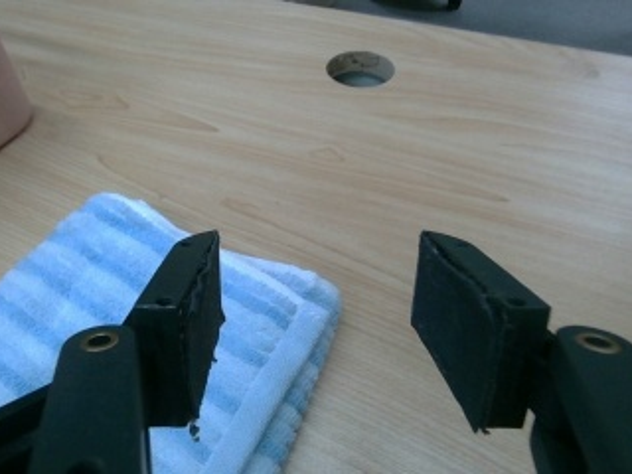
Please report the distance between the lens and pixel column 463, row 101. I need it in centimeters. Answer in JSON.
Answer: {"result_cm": 29.3}
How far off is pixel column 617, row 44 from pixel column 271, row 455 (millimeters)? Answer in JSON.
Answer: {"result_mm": 1798}
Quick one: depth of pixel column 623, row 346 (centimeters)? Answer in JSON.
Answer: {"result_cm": 6.9}
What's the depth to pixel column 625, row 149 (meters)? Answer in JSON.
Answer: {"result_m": 0.264}
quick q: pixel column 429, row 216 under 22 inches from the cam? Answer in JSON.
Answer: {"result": true}
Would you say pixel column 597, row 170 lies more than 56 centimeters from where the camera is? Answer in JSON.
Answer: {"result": false}
